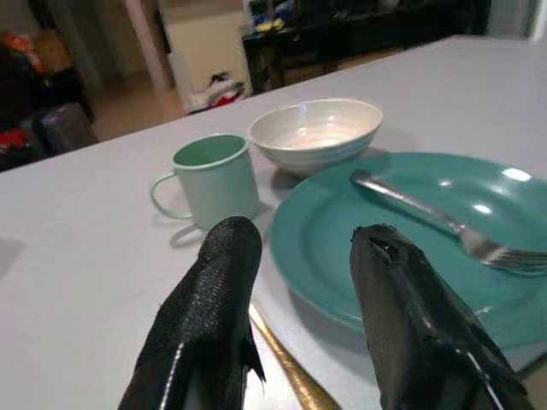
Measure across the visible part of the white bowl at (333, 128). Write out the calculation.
Actual size ≈ 14.0 cm
Edge pixels: (262, 152), (381, 113)
Size in pixels = √((381 - 262)² + (152 - 113)²) = 125 px
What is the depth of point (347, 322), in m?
0.207
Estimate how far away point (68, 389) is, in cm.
23.9
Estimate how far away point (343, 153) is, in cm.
35.0
